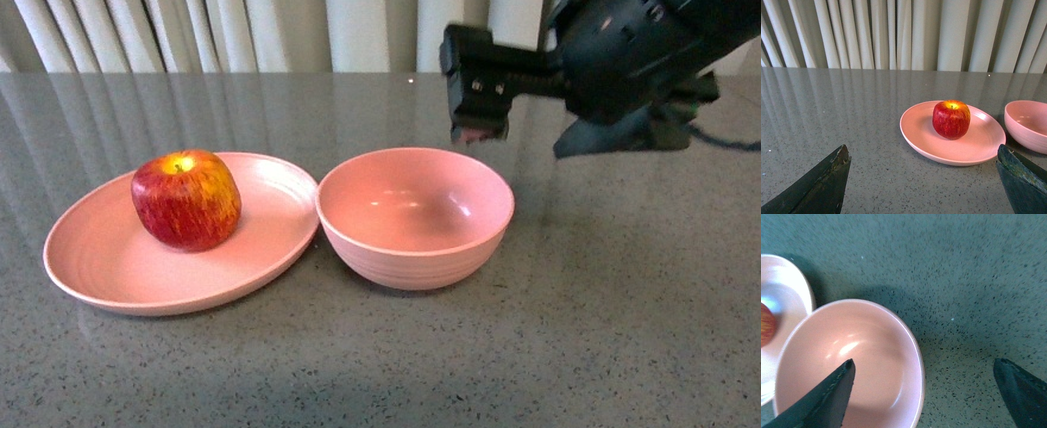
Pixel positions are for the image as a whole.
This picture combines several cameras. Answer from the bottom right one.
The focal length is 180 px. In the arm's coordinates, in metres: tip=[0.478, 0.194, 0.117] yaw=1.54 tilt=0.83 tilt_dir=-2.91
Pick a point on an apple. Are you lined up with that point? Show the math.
Apple: pixel (767, 330)
Where the gripper would land if lowered vertically: (925, 365)
Error right in the picture ≈ -0.188 m
Error up in the picture ≈ 0.039 m
Picture right, in the arm's axes = (cos(yaw), sin(yaw)) = (cos(1.54), sin(1.54)) = (0.031, 1.000)
Picture up, in the arm's axes = (-sin(yaw), cos(yaw)) = (-1.000, 0.031)
Move = error right × picture right + error up × picture up = -0.188 × (0.031, 1.000) + 0.039 × (-1.000, 0.031) = (-0.045, -0.187) m
New position = tip + move = (0.478, 0.194) + (-0.045, -0.187) = (0.433, 0.007) m
Length of the move = √((-0.045)² + (-0.187)²) = 0.192 m
Lined up (within 0.02 m)? 0.192 ≥ 0.02, so no
